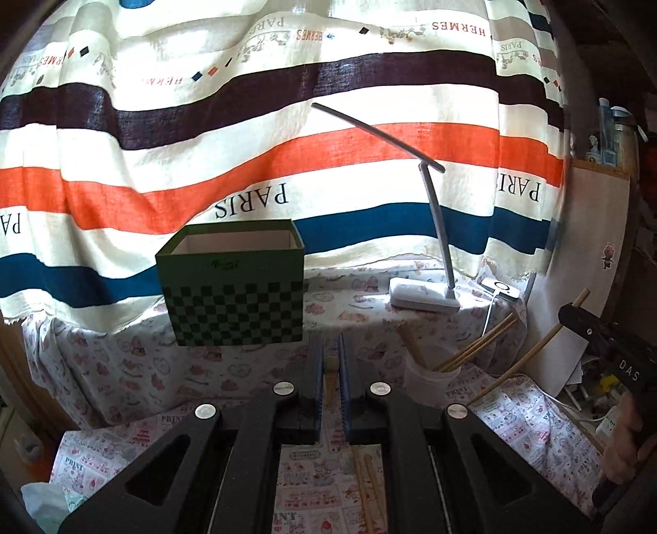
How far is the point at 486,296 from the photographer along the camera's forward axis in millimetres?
457

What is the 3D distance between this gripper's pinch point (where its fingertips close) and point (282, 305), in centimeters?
17.6

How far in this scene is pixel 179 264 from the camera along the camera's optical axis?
24.5 cm

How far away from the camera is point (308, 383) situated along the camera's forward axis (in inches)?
3.20

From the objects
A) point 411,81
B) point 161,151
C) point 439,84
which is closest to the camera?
point 161,151

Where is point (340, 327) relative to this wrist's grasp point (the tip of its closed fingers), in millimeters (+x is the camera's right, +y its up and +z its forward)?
(20, -44, 235)

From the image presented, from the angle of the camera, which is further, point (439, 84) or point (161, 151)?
point (439, 84)

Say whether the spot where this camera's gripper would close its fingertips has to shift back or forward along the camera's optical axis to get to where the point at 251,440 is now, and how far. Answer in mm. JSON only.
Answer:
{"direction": "back", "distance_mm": 78}

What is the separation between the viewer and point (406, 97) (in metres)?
0.314

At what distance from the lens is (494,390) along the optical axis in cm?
38.6

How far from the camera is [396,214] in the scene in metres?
0.430

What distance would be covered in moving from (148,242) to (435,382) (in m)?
0.462

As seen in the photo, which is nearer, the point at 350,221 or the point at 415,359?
the point at 415,359

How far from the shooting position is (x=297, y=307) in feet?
0.997

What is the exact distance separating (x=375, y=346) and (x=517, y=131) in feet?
1.515

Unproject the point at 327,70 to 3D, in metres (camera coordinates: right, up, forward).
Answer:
(0.002, 0.333, 0.312)

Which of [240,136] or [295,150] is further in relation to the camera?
[295,150]

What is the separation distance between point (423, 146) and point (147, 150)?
0.415 metres

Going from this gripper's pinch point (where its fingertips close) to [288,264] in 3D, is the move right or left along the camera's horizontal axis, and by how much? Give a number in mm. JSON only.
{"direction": "left", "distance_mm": 42}

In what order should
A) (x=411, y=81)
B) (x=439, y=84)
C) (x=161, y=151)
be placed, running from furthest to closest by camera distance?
1. (x=411, y=81)
2. (x=439, y=84)
3. (x=161, y=151)

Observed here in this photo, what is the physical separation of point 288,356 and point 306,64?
441 mm

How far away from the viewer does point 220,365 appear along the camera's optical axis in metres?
0.341

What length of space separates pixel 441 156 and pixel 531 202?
183 millimetres

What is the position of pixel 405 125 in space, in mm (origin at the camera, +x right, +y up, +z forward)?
(127, 241, 342)

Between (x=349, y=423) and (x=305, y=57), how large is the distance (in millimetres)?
407

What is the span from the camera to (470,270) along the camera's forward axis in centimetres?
37.8

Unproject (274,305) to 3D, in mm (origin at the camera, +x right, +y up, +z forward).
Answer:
(-63, -37, 295)
